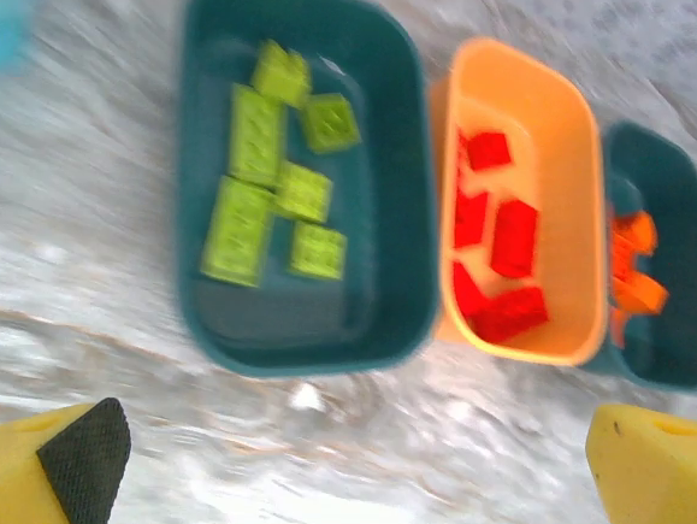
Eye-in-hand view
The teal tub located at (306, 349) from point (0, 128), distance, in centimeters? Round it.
22 centimeters
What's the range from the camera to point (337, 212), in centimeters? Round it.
35 centimeters
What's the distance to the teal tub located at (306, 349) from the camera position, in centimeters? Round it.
32 centimeters
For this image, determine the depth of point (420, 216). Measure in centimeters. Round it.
31 centimeters
